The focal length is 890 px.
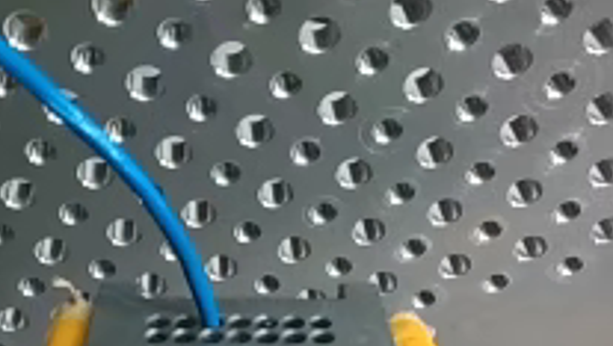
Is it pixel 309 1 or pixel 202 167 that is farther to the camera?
pixel 202 167

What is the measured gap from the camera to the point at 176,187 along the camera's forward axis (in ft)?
0.712

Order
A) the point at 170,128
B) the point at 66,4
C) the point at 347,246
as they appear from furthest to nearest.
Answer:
the point at 347,246 → the point at 170,128 → the point at 66,4

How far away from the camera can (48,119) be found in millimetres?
201

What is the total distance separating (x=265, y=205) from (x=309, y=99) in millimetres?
33

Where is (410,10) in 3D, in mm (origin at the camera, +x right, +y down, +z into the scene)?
(22, -35, 199)

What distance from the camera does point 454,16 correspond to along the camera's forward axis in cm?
19.9

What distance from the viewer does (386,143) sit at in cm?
21.7

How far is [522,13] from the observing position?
201 mm

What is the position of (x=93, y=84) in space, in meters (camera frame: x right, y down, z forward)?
(-0.048, -0.020, 0.197)

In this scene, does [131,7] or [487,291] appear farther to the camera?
[487,291]

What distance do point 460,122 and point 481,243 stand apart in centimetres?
4.1

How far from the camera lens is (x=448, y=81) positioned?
0.209m

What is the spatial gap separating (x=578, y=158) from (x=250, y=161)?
0.081 m

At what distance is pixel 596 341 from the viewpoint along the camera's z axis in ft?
0.891

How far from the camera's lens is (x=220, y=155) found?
0.213 meters

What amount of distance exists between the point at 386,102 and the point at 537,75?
0.035 meters
